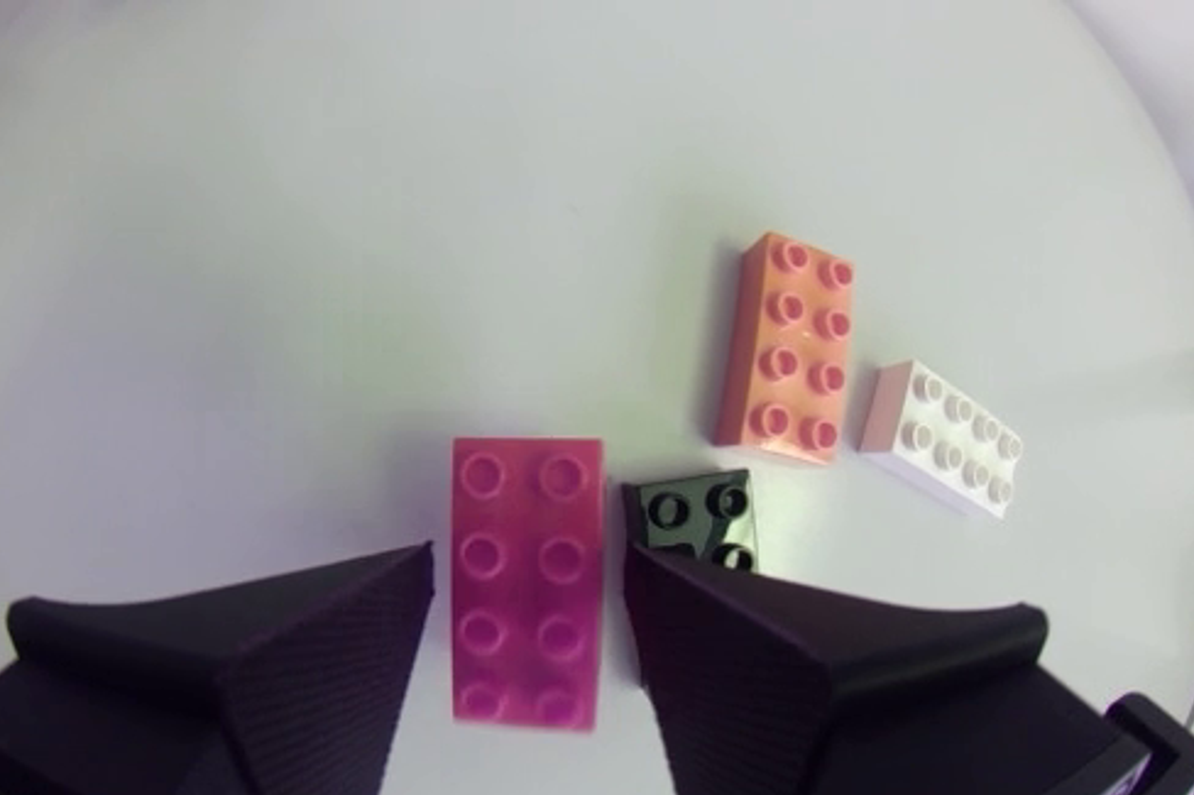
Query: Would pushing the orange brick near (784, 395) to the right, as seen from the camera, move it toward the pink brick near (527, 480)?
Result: no
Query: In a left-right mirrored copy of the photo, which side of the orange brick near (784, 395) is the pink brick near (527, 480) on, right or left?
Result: right
